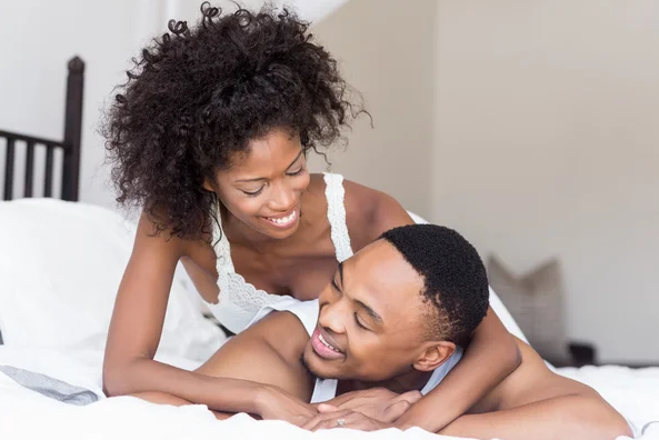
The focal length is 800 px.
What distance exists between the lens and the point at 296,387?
134cm

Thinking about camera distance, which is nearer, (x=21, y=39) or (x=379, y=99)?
(x=21, y=39)

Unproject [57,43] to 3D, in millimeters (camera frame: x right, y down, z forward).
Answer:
(-845, -547, 2488)

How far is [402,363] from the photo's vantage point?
123 cm

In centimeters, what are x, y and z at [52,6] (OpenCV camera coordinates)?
(-85, -66, 246)

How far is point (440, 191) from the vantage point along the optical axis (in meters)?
4.34

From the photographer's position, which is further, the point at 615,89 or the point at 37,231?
the point at 615,89

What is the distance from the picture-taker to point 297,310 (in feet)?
4.76

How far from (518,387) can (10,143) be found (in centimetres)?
158

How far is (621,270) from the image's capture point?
3.72m

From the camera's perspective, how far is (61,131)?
99.6 inches

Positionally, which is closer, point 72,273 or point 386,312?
point 386,312

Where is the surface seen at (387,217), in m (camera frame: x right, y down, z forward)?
(0.11, -0.01, 1.47)

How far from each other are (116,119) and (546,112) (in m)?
2.97

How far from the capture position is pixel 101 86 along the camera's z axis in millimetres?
2615

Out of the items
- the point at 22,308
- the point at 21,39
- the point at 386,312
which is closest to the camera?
the point at 386,312

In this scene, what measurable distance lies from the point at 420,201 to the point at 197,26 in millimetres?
2945

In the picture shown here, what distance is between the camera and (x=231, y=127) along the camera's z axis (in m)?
1.26

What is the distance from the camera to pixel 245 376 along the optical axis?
1324 mm

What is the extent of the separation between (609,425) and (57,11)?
6.74 feet

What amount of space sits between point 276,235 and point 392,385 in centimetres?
32

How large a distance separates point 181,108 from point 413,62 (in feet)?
9.97

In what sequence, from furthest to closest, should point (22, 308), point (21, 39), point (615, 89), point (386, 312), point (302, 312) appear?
point (615, 89), point (21, 39), point (22, 308), point (302, 312), point (386, 312)
